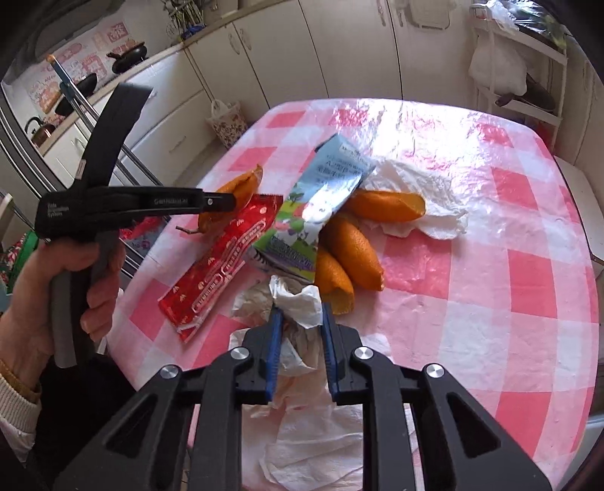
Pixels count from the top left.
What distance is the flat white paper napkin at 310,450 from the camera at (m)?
About 0.098 m.
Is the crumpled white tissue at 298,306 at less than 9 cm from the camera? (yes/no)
no
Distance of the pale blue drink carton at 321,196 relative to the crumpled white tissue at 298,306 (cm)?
Approximately 7.7 cm.
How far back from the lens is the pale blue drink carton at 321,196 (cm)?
Close to 15.4 cm.
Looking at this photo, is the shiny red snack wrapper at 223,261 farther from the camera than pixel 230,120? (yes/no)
no
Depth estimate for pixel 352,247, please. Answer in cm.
The depth is 15.0 cm.
